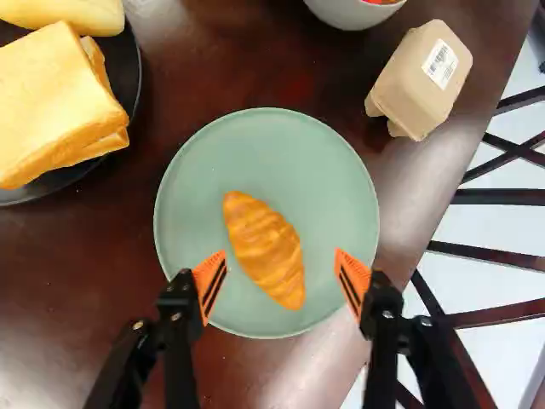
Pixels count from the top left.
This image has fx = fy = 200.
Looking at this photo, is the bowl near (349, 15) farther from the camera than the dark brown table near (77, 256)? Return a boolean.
True
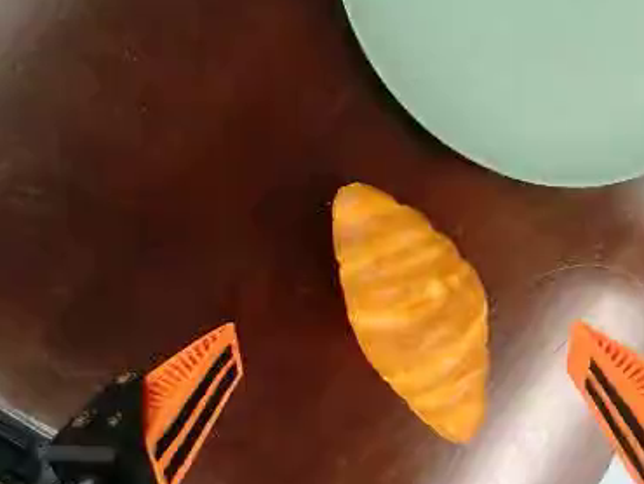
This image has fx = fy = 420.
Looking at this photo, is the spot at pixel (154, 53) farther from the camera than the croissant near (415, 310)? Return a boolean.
True
